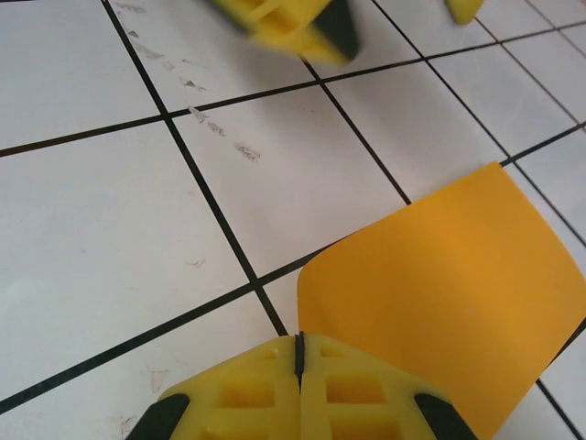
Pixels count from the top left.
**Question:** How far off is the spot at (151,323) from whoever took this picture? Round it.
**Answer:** 5 in

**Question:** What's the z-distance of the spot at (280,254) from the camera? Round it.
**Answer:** 7 in

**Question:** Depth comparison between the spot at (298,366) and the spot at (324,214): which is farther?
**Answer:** the spot at (324,214)

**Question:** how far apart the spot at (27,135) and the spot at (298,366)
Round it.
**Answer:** 6 in

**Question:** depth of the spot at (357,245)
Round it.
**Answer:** 7 in

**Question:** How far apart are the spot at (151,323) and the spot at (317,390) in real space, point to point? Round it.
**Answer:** 4 in

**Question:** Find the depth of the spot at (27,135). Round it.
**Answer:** 6 in

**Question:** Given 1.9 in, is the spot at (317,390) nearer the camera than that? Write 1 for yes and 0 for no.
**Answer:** 0

